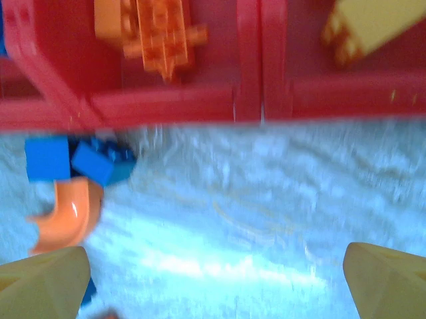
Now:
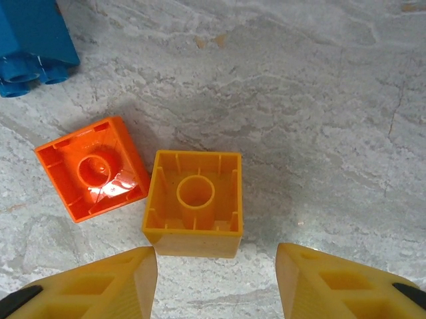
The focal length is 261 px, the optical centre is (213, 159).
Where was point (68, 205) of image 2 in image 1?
out of view
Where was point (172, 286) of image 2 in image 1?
out of view
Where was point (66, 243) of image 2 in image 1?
out of view
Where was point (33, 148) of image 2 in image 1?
out of view
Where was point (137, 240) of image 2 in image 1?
out of view
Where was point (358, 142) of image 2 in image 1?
out of view
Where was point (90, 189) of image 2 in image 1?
out of view
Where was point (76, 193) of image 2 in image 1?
out of view
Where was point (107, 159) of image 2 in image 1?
out of view
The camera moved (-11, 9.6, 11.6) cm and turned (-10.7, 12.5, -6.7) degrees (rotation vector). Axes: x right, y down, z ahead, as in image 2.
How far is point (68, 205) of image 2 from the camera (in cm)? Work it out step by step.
In image 1: out of view, so can't triangulate
Depth ≈ 9.7 cm
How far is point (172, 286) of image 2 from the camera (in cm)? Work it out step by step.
In image 1: out of view, so can't triangulate
Depth ≈ 12.1 cm
